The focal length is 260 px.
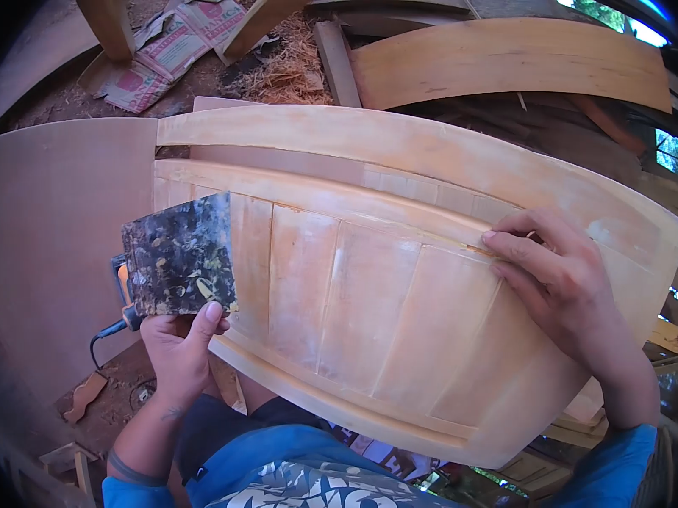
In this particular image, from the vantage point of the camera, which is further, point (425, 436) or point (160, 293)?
point (425, 436)

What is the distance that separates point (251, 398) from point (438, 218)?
56.5cm

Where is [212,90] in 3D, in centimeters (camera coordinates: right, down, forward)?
(-42.1, -54.6, 66.6)

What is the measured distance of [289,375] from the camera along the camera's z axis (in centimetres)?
33.4

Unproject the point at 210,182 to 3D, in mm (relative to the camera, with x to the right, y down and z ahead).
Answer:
(-162, -92, 293)

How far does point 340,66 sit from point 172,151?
0.687m

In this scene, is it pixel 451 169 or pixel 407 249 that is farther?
pixel 407 249

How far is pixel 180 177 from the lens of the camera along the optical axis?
31.7cm

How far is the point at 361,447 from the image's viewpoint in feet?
2.356

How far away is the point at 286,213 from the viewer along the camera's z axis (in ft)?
0.832

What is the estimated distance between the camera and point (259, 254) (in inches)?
11.19

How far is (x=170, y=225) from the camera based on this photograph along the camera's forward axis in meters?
0.176

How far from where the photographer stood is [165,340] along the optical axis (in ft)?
0.585

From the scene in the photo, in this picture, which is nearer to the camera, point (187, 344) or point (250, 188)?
point (187, 344)

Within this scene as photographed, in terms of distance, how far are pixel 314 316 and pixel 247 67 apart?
904 mm

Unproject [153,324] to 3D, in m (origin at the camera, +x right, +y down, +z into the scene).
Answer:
(-0.155, 0.056, 0.170)

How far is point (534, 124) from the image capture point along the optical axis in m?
0.779

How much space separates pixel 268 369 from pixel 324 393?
9.1 centimetres

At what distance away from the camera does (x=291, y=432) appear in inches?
15.04

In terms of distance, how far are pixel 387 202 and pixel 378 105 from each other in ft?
3.338

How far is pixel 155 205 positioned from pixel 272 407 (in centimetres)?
46.1
